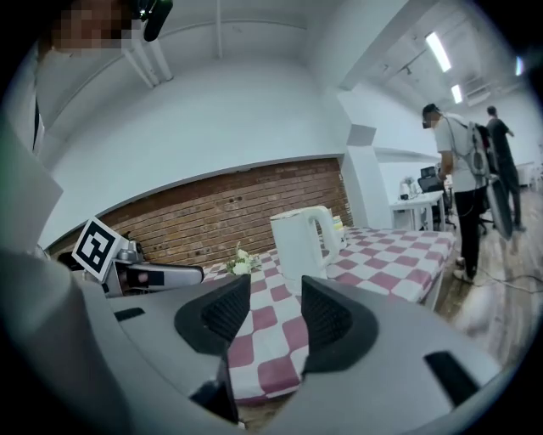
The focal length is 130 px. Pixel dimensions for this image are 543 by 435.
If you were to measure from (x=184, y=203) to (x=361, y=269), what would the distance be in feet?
4.006

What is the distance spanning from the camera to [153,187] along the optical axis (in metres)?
0.780

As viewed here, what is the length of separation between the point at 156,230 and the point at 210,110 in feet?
3.803

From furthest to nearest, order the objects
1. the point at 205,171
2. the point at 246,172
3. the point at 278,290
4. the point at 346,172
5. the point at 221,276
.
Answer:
1. the point at 346,172
2. the point at 246,172
3. the point at 205,171
4. the point at 221,276
5. the point at 278,290

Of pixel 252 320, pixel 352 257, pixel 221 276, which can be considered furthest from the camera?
pixel 221 276

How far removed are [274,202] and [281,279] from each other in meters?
0.708

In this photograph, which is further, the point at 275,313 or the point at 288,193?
the point at 288,193

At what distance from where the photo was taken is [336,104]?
0.927 meters

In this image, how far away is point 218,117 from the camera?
35.00 inches

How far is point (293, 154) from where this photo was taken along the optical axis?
0.992 meters

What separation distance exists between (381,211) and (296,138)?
3.557ft

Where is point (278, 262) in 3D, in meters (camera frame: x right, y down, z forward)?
(0.034, 0.249, 0.665)

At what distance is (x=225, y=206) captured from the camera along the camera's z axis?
1010 millimetres

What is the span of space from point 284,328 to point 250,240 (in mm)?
826

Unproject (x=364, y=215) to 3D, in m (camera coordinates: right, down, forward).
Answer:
(0.868, -0.004, 1.058)

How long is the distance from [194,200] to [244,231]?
491mm

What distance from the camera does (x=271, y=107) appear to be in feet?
3.209

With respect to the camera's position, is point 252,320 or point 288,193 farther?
point 288,193

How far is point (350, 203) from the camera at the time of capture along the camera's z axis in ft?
3.950

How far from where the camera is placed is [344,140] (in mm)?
1033

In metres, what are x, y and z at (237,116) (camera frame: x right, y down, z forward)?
(-0.294, -0.847, 0.920)

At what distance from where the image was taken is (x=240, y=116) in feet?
3.030

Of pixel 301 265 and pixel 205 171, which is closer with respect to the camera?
pixel 301 265
